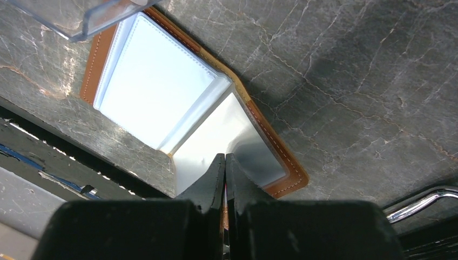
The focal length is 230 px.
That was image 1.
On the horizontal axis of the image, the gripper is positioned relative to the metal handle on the left.
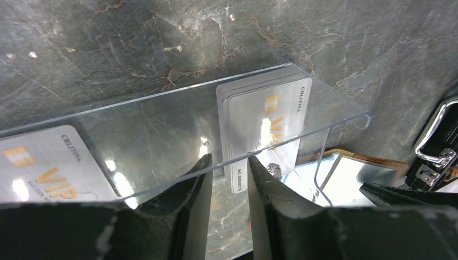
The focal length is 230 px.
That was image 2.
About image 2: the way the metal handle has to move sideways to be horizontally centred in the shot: left.
